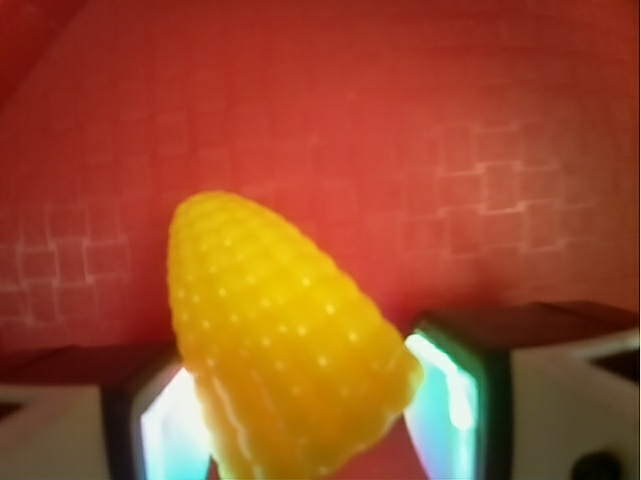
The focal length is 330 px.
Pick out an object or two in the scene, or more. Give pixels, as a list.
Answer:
- corn cob [281, 350]

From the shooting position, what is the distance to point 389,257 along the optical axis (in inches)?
3.29

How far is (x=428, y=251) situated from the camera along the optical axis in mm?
83

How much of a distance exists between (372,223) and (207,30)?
0.213 ft

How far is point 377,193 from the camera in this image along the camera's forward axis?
8.3 centimetres

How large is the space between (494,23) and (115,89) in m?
0.100

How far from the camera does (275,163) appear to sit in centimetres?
8.3

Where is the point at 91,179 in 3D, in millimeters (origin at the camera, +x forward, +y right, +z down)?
(83, -55, -17)

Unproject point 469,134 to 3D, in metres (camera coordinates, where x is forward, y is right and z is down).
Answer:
(0.081, 0.042, -0.028)

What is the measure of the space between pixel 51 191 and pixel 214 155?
1.78 inches

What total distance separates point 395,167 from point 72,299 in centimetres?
9.1

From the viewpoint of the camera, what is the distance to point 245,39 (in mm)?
81

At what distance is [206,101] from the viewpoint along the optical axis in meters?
0.082

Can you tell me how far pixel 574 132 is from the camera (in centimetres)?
8.0

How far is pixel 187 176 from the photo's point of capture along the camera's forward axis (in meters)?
0.083
